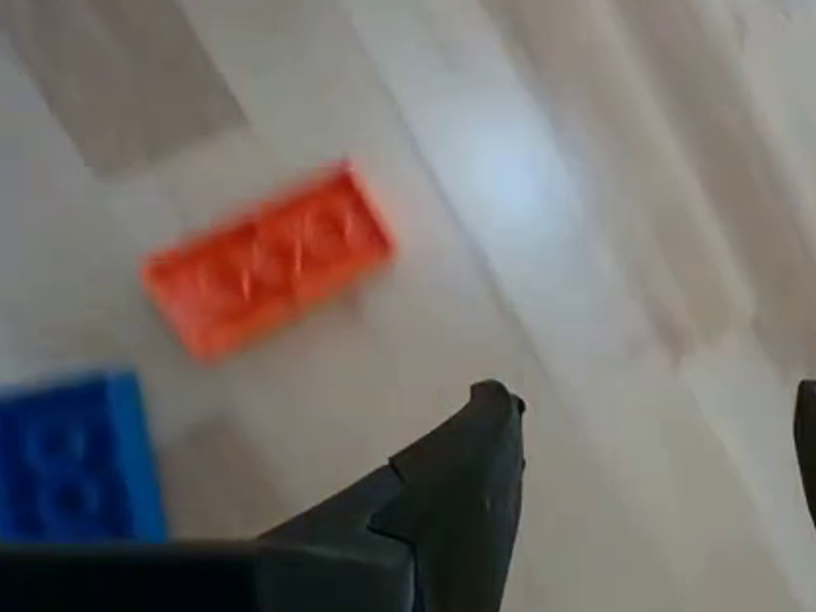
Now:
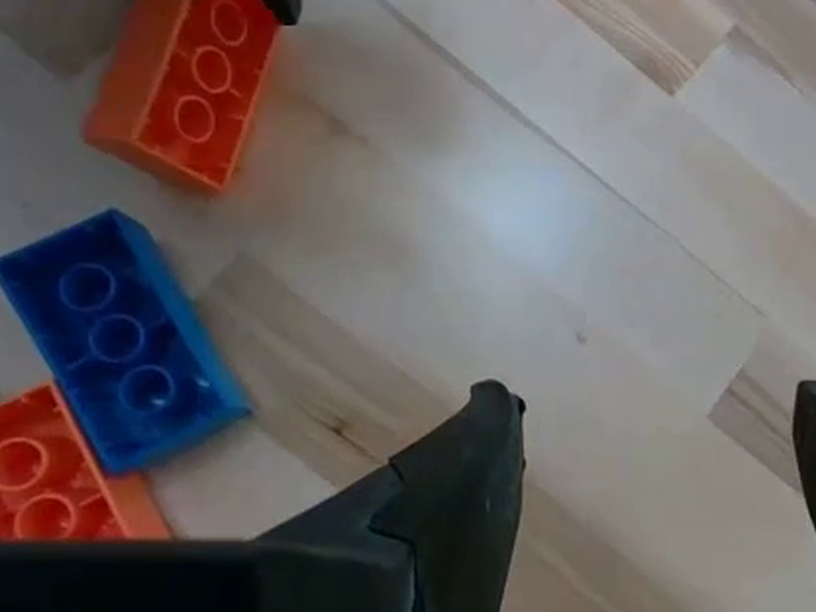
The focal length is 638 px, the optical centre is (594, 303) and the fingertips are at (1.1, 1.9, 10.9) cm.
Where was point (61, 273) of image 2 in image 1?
[35, 420]
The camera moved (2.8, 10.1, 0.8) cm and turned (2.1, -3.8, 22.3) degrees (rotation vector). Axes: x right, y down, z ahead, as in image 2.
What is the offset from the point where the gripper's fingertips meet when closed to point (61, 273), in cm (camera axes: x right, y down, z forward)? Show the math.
In image 1: (35, 420)
Lens distortion: small
Without the rotation = (35, 420) rotated by (-2.1, 3.8, -22.3) degrees = (184, 626)
Parallax in y = 626 - 273 = 353 px
Pixels from centre = 626 - 303 = 323 px
Depth = (focal length * move down - pixels from centre * move ahead) / parallax = (638 * 10.1 - 323 * 0.8) / 353 = (6443.8 - 258.4) / 353 = 6185.4 / 353 = 17.5 cm
Right of the camera ≈ -14.8 cm
Down from the camera ≈ -0.8 cm
From the fingertips = (right, down, depth) - fingertips = (-14.8, -0.8, 17.5) - (1.1, 1.9, 10.9) = (-15.9, -2.7, 6.6) cm
Between the fingers? no
